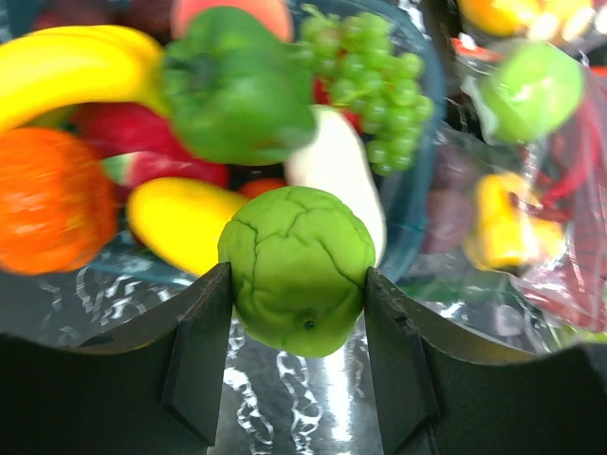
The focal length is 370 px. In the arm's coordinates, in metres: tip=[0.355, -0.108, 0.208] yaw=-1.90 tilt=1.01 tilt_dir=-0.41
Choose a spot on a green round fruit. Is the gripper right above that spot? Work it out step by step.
Green round fruit: at (296, 261)
Spot straight below the gripper: (300, 278)
Offset right in the image: about -0.004 m
Offset up in the image: about 0.006 m
Image right, in the arm's axes = (cos(yaw), sin(yaw)) = (cos(-1.90), sin(-1.90)) = (-0.323, -0.946)
Image up, in the arm's axes = (-sin(yaw), cos(yaw)) = (0.946, -0.323)
Move = offset right * image right + offset up * image up = -0.004 * (-0.323, -0.946) + 0.006 * (0.946, -0.323) = (0.007, 0.002) m
Target = tip + move = (0.355, -0.108) + (0.007, 0.002) = (0.362, -0.106) m
Distance to move = sqrt(0.007^2 + 0.002^2) = 0.007 m
Lined up (within 0.02 m)? 0.007 < 0.02, so yes
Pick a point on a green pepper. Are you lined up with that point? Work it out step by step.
Green pepper: at (237, 95)
Spot straight below the gripper: (300, 278)
Offset right in the image: about -0.029 m
Offset up in the image: about 0.087 m
Image right, in the arm's axes = (cos(yaw), sin(yaw)) = (cos(-1.90), sin(-1.90)) = (-0.323, -0.946)
Image up, in the arm's axes = (-sin(yaw), cos(yaw)) = (0.946, -0.323)
Move = offset right * image right + offset up * image up = -0.029 * (-0.323, -0.946) + 0.087 * (0.946, -0.323) = (0.092, -0.001) m
Target = tip + move = (0.355, -0.108) + (0.092, -0.001) = (0.447, -0.109) m
Distance to move = sqrt(0.092^2 + (-0.001)^2) = 0.092 m
Lined up (within 0.02 m)? 0.092 >= 0.02, so no
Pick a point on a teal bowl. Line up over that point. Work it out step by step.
Teal bowl: at (411, 207)
Spot straight below the gripper: (300, 278)
Offset right in the image: about 0.098 m
Offset up in the image: about 0.056 m
Image right, in the arm's axes = (cos(yaw), sin(yaw)) = (cos(-1.90), sin(-1.90)) = (-0.323, -0.946)
Image up, in the arm's axes = (-sin(yaw), cos(yaw)) = (0.946, -0.323)
Move = offset right * image right + offset up * image up = 0.098 * (-0.323, -0.946) + 0.056 * (0.946, -0.323) = (0.021, -0.111) m
Target = tip + move = (0.355, -0.108) + (0.021, -0.111) = (0.376, -0.219) m
Distance to move = sqrt(0.021^2 + (-0.111)^2) = 0.113 m
Lined up to begin with (within 0.02 m)? 0.113 >= 0.02, so no
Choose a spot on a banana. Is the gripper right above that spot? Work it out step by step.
Banana: at (66, 57)
Spot straight below the gripper: (300, 278)
Offset right in the image: about -0.119 m
Offset up in the image: about 0.114 m
Image right, in the arm's axes = (cos(yaw), sin(yaw)) = (cos(-1.90), sin(-1.90)) = (-0.323, -0.946)
Image up, in the arm's axes = (-sin(yaw), cos(yaw)) = (0.946, -0.323)
Move = offset right * image right + offset up * image up = -0.119 * (-0.323, -0.946) + 0.114 * (0.946, -0.323) = (0.146, 0.076) m
Target = tip + move = (0.355, -0.108) + (0.146, 0.076) = (0.501, -0.032) m
Distance to move = sqrt(0.146^2 + 0.076^2) = 0.165 m
Lined up (within 0.02 m)? 0.165 >= 0.02, so no
